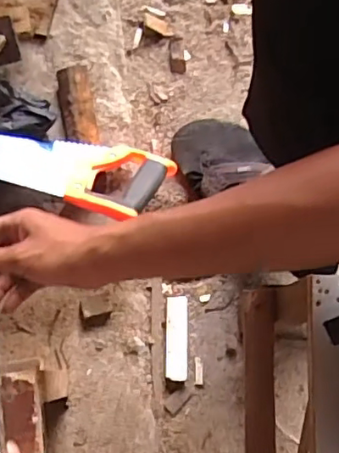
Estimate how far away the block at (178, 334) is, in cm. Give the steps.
Opposite edges: (176, 295), (176, 383)
Actual size ≈ 11.8 cm
Apparent size = 383 − 295 = 88 px
Focal length ≈ 570 px
Distance = focal length × actual size / apparent size = 570 × 11.8 / 88 = 76.4 cm
